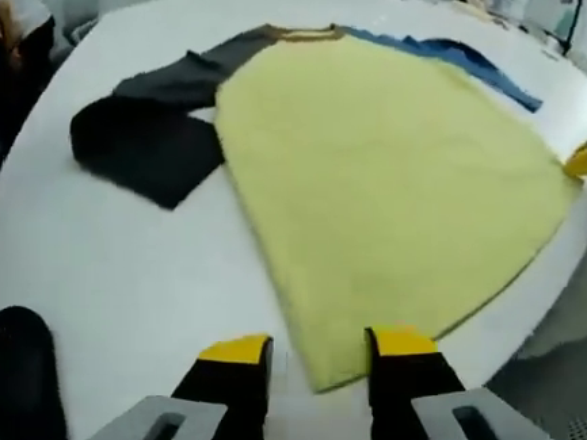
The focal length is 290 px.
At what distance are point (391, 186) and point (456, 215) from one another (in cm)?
5.3

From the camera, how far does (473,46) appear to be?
497 millimetres

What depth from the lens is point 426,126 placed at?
0.247 metres

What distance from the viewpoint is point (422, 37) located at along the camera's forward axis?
1.509 feet

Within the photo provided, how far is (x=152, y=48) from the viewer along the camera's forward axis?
0.365 metres

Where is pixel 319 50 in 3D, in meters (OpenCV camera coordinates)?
(0.032, -0.228, 0.339)

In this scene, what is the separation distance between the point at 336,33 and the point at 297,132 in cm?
28.4

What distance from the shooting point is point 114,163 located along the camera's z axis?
0.196m

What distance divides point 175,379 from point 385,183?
0.183m

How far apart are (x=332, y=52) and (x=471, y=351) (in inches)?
14.70

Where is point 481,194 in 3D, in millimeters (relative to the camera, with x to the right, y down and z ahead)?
(152, -19, 197)

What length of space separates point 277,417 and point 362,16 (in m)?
0.693

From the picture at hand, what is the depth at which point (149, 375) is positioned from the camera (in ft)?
0.386

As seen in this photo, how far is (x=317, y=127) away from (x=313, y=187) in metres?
0.069

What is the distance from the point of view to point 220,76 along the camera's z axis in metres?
0.281

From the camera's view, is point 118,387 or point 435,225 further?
point 435,225

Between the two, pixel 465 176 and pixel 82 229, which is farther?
pixel 465 176

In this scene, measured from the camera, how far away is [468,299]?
5.73 inches

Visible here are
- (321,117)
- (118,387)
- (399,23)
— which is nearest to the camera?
(118,387)

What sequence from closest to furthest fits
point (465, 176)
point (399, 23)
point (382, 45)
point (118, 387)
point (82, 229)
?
point (118, 387) → point (82, 229) → point (465, 176) → point (382, 45) → point (399, 23)

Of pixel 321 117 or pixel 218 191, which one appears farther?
pixel 321 117

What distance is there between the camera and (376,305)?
143 millimetres

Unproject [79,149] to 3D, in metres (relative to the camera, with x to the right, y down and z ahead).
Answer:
(-0.189, -0.057, 0.195)
